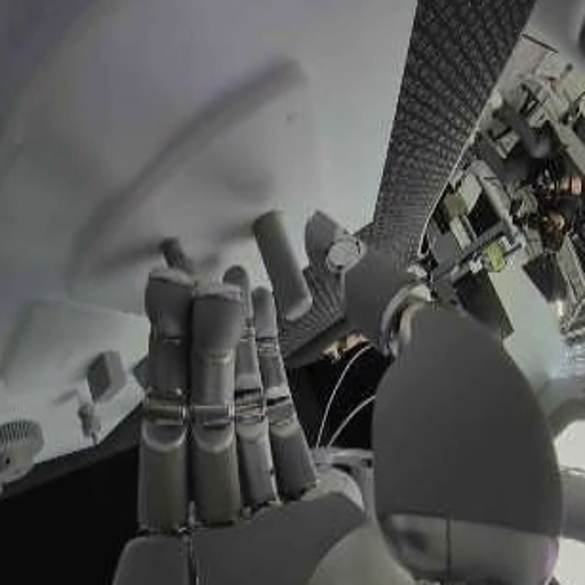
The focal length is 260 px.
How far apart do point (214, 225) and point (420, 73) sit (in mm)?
121

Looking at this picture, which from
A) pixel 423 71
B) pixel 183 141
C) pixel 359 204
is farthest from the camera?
pixel 359 204

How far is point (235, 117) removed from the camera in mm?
80

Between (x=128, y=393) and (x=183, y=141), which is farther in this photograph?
(x=128, y=393)

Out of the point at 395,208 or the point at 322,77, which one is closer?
the point at 322,77

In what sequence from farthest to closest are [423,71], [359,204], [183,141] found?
[359,204] → [423,71] → [183,141]

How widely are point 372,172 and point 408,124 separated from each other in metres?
0.035

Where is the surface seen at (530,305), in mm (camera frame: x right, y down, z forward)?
(3259, -1, 2583)

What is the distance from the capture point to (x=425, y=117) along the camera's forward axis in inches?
5.61

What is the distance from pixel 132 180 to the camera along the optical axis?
0.075m

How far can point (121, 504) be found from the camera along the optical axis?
0.349m

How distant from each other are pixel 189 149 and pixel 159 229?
3.0 centimetres

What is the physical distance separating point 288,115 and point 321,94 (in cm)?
1.4

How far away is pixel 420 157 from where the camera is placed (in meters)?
0.183

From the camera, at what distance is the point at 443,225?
1.299 metres

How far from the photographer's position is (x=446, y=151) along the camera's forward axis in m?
0.196

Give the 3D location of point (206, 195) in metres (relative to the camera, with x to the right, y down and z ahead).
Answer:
(-0.034, -0.032, 0.099)

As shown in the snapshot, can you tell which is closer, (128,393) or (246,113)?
(246,113)

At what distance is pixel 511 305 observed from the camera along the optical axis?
107.56 inches

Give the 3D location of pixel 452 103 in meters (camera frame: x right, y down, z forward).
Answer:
(0.102, -0.108, 0.139)

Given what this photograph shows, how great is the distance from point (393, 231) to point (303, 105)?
9.68 inches

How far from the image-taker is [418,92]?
0.395 ft

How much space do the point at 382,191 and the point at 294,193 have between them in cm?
10.3
